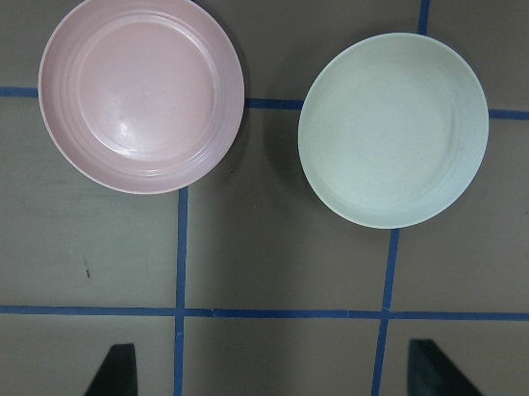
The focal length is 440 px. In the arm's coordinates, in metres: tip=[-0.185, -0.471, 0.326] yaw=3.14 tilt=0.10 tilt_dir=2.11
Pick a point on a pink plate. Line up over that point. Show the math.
Pink plate: at (140, 86)
Going straight down, the gripper lands at: (229, 184)
Error right in the picture ≈ -0.091 m
Error up in the picture ≈ 0.106 m
Picture right, in the arm's axes = (cos(yaw), sin(yaw)) = (cos(3.14), sin(3.14)) = (-1.000, 0.002)
Picture up, in the arm's axes = (-sin(yaw), cos(yaw)) = (-0.002, -1.000)
Move = error right × picture right + error up × picture up = -0.091 × (-1.000, 0.002) + 0.106 × (-0.002, -1.000) = (0.091, -0.106) m
New position = tip + move = (-0.185, -0.471) + (0.091, -0.106) = (-0.094, -0.577) m
Length of the move = √(0.091² + (-0.106)²) = 0.140 m
Already lined up (within 0.02 m)? 0.140 ≥ 0.02, so no
